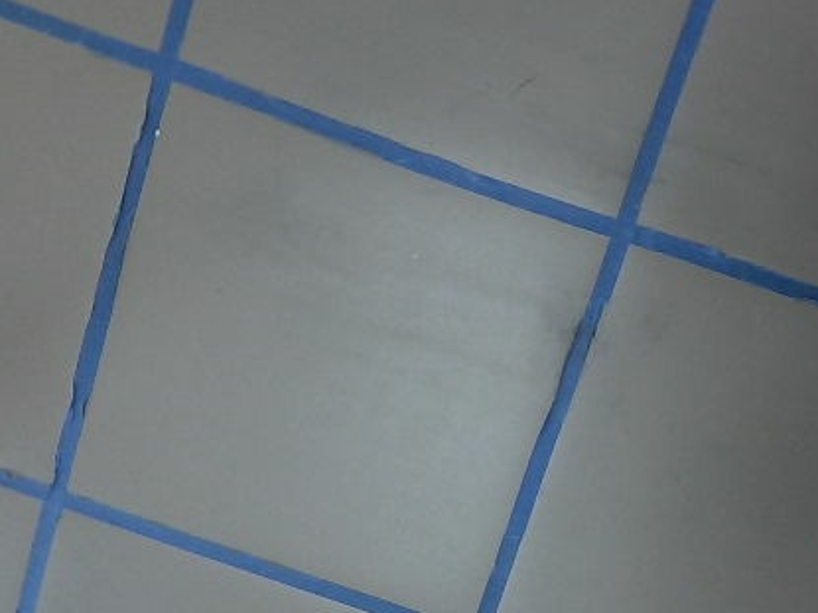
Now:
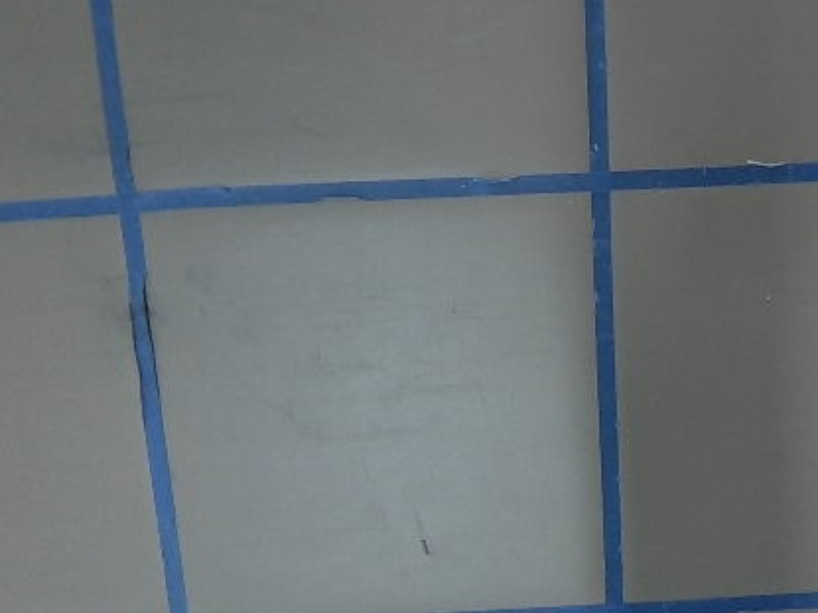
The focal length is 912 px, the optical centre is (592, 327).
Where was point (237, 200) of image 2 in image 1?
[725, 268]
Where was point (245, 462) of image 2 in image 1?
[613, 507]
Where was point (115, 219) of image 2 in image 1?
[604, 240]
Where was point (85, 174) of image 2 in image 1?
[597, 188]
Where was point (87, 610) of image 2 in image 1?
[399, 582]
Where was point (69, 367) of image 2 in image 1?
[494, 357]
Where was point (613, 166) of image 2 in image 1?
out of view
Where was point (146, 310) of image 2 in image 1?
[592, 334]
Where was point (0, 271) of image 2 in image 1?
[473, 244]
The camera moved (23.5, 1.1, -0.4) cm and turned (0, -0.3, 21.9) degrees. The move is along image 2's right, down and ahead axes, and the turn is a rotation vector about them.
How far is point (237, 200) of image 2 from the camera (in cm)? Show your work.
Match in image 1: (725, 268)
Lens distortion: small
With the camera's turn undone = (725, 268) rotated by (0, 0.3, -21.9) degrees = (698, 222)
Shift in x = 698 - 237 = 461 px
Pixels from centre = 698 - 592 = 106 px
Depth = (focal length * move right - pixels from centre * move ahead) / shift = (912 * 23.5 - 106 * (-0.4)) / 461 = (21432 - (-42.4)) / 461 = 21474.4 / 461 = 46.6 cm
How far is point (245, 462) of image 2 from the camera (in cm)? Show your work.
Match in image 1: (613, 507)
Lens distortion: small
With the camera's turn undone = (613, 507) rotated by (0, 0.3, -21.9) degrees = (683, 485)
Shift in x = 683 - 245 = 438 px
Pixels from centre = 683 - 592 = 91 px
Depth = (focal length * move right - pixels from centre * move ahead) / shift = (912 * 23.5 - 91 * (-0.4)) / 438 = (21432 - (-36.4)) / 438 = 21468.4 / 438 = 49.0 cm
